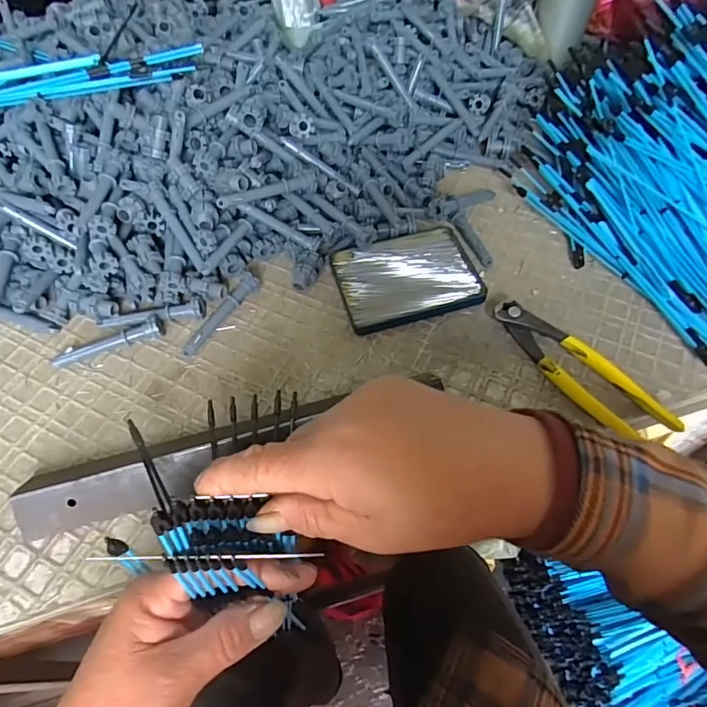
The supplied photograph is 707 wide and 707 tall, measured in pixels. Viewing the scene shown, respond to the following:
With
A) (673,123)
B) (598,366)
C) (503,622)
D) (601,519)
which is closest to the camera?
(601,519)

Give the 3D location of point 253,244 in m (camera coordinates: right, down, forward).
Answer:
(-0.097, -0.107, 0.470)

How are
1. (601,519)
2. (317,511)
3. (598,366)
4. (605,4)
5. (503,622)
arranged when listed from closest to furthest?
(601,519)
(317,511)
(598,366)
(503,622)
(605,4)

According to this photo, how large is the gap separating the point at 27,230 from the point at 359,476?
425 millimetres

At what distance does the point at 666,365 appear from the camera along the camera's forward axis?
40.3 cm

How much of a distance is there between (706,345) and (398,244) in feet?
0.921

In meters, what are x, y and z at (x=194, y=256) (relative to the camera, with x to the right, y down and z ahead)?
(-0.148, -0.090, 0.449)

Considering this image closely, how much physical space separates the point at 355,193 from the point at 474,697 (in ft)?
1.649

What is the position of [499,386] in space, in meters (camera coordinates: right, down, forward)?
(0.121, 0.027, 0.399)

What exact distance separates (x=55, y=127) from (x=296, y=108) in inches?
9.25

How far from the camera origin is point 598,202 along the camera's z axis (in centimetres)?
47.7

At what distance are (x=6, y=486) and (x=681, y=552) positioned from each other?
42.7 cm

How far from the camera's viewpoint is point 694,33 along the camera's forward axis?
1.374 ft

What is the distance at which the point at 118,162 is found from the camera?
17.79 inches

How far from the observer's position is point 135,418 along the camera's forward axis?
388 millimetres

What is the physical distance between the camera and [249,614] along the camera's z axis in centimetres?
23.7

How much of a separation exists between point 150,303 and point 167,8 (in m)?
0.411

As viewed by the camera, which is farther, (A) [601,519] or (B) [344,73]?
(B) [344,73]

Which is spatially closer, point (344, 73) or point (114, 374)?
point (114, 374)

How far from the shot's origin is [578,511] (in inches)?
7.25

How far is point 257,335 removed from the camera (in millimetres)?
432

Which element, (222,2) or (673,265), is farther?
(222,2)

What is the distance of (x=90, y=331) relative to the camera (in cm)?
43.8
